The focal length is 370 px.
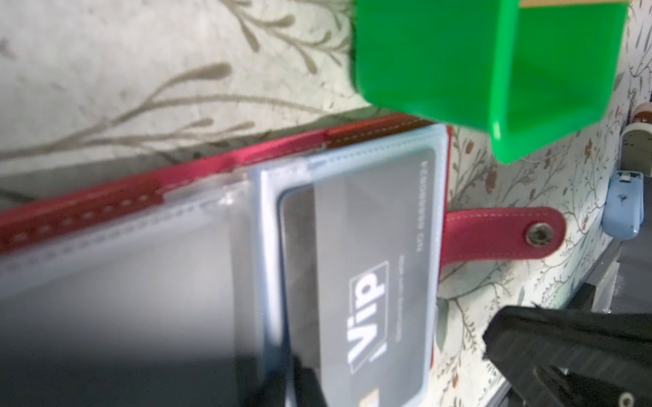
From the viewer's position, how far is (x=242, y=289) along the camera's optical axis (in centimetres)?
7.7

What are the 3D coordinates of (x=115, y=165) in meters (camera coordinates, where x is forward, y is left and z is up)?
(0.061, 0.037, 0.006)

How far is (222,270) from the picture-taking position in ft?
0.237

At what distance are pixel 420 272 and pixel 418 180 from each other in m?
0.030

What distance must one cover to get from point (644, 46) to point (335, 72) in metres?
0.431

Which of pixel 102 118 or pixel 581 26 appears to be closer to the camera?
pixel 102 118

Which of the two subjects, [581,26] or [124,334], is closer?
[124,334]

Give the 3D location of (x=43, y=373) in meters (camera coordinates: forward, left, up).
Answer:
(0.053, 0.043, -0.024)

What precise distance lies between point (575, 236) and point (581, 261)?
2.30 inches

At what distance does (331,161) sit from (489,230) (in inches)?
3.70

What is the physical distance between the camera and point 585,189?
1.083ft

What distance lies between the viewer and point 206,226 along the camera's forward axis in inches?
2.66

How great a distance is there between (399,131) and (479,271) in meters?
0.118

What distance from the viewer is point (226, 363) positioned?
0.255 feet

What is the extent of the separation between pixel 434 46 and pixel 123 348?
0.079 metres

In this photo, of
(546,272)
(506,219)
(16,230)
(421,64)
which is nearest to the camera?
(16,230)

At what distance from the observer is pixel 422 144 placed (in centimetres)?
10.7

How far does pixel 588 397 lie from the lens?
0.485 ft

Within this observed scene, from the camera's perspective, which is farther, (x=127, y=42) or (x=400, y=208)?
(x=400, y=208)

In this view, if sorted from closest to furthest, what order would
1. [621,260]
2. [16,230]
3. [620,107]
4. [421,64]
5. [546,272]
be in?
1. [16,230]
2. [421,64]
3. [546,272]
4. [620,107]
5. [621,260]

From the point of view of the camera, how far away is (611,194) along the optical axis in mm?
399

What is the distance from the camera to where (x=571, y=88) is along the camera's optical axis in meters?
0.127

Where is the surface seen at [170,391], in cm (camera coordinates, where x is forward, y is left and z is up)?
(6.9, 3.0, -3.4)
